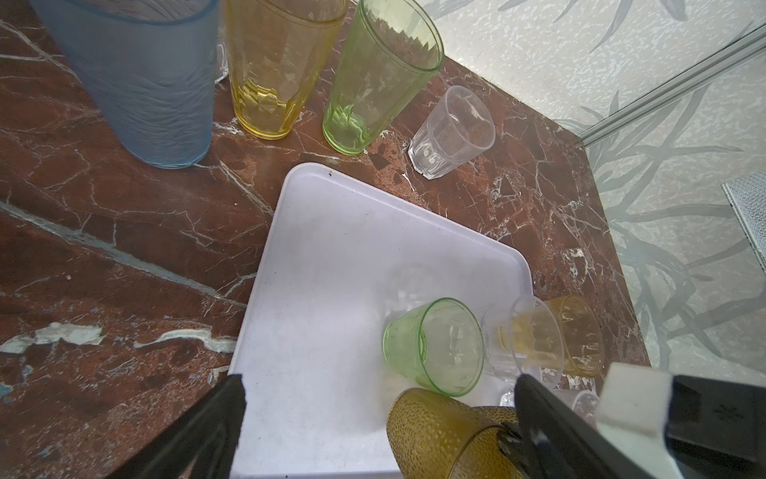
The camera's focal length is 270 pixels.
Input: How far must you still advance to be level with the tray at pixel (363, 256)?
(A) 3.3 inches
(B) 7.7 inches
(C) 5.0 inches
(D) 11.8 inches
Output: B
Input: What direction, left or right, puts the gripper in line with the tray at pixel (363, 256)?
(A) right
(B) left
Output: B
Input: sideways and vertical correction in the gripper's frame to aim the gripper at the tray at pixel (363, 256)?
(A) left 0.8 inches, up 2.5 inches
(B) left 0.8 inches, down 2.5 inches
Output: B
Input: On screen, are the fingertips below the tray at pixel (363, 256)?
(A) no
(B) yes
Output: B
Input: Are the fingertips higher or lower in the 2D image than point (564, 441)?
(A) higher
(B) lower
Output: A
